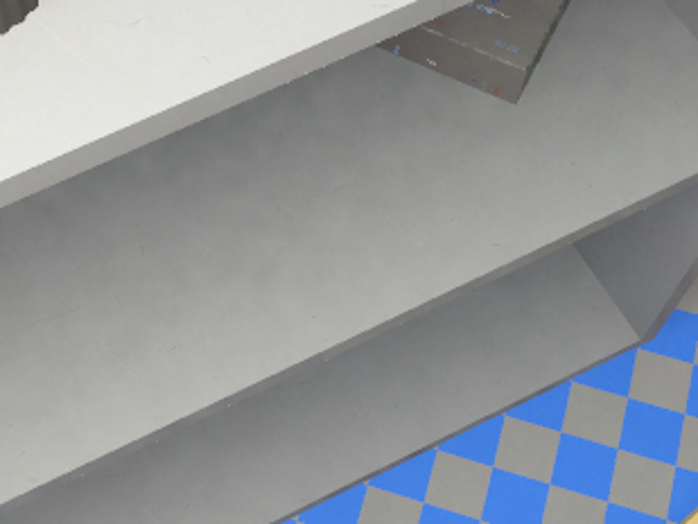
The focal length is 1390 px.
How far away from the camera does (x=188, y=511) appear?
776mm

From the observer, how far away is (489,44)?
612mm

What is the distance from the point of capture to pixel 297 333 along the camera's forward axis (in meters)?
0.577

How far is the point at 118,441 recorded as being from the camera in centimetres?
55.1

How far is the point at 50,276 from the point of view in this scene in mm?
579

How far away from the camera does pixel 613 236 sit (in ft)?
2.670
